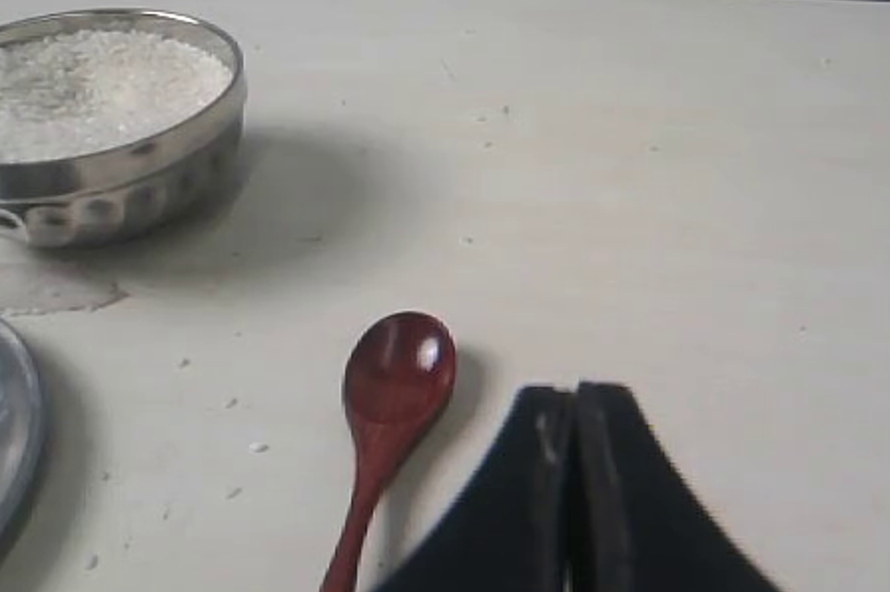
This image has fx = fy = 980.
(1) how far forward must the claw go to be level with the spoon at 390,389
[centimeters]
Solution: Roughly 19.8cm ahead of the tips.
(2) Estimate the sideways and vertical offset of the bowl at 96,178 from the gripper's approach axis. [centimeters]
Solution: You'd move 17.8cm left and 5.3cm down.
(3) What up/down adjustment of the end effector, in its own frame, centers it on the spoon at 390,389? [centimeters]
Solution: It's 11.3cm down in the gripper's frame.
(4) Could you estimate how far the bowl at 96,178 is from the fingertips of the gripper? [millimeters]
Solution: Around 311mm, I'd say.
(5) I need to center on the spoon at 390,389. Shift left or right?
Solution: Confirmed: left.
